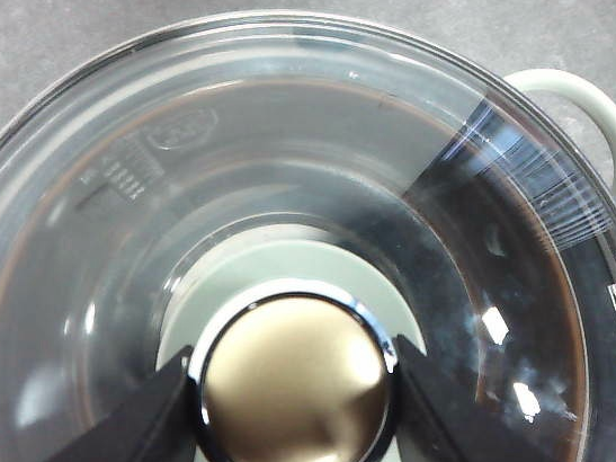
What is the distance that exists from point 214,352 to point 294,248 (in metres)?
0.039

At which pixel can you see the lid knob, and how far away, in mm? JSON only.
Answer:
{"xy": [294, 394], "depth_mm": 106}

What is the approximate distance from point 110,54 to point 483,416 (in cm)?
15.5

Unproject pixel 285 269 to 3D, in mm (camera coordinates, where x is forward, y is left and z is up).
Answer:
(130, 6, -10)

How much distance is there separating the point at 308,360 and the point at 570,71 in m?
0.315

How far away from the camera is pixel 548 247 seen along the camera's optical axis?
0.187 m

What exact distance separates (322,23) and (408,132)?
0.054 meters

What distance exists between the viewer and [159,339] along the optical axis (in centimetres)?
23.9

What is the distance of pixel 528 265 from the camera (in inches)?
7.72

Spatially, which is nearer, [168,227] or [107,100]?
[107,100]

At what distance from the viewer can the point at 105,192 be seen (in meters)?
0.198

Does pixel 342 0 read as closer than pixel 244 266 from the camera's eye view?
No

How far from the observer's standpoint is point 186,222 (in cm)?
23.2

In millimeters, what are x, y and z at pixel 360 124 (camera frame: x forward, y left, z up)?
(210, -22, 44)

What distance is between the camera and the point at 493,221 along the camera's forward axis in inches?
7.92

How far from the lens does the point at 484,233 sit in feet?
0.689

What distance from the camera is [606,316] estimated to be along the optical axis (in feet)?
0.579

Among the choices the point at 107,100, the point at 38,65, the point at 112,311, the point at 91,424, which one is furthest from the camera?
the point at 38,65
